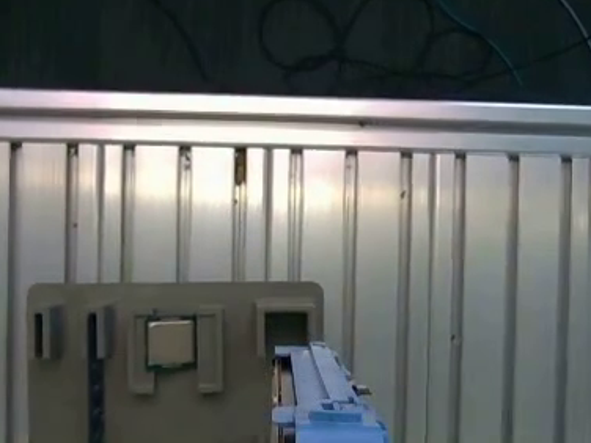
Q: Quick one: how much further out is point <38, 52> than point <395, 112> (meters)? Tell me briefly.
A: 0.83 m behind.
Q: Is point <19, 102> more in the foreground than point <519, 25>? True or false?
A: True
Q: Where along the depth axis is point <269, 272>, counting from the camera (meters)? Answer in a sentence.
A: Its depth is about 0.45 m.
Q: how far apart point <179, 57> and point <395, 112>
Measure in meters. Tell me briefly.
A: Just about 0.93 m.
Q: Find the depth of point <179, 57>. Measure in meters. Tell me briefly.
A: About 1.30 m from the camera.
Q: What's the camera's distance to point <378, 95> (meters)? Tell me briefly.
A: Close to 1.32 m.
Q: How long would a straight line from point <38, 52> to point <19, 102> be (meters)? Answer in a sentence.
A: It's about 0.94 m.
